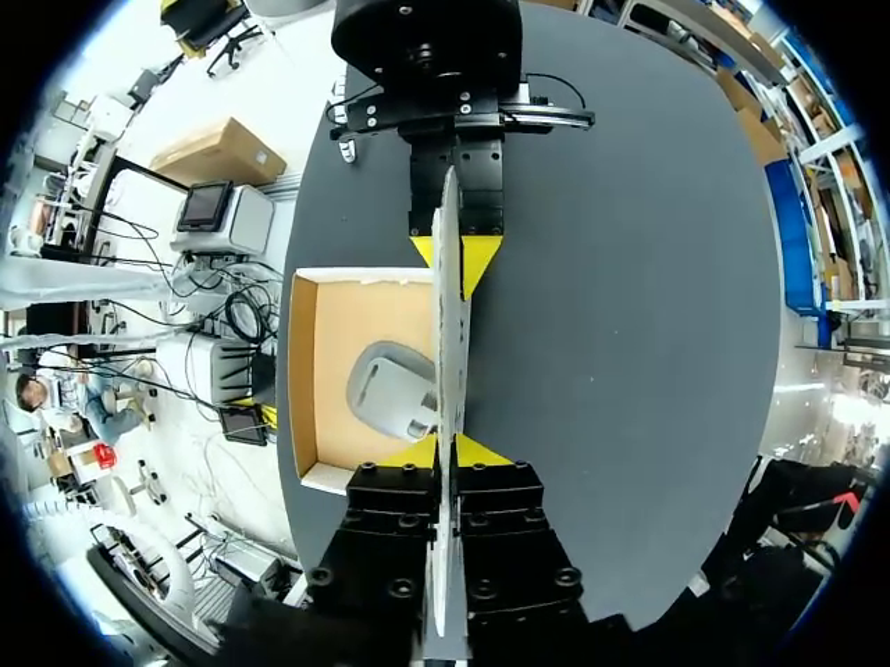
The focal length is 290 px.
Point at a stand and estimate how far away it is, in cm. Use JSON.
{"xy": [392, 393], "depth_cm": 24.5}
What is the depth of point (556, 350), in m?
0.25
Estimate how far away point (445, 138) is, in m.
0.12
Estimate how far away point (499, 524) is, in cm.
7.0
